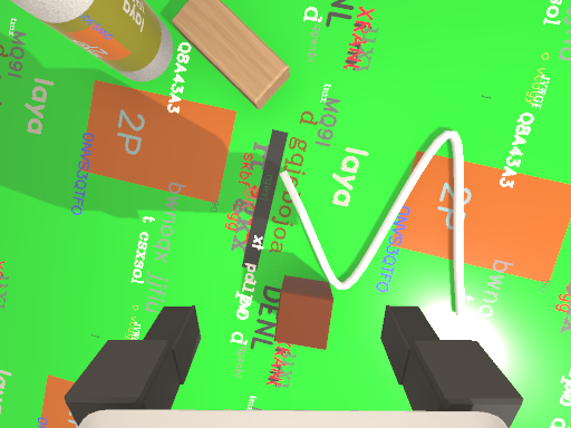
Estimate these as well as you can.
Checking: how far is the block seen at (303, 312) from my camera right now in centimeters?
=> ~15.7 cm
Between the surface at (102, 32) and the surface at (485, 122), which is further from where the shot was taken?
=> the surface at (485, 122)
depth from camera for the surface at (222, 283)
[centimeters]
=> ~19.4 cm
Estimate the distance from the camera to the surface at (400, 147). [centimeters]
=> ~17.7 cm
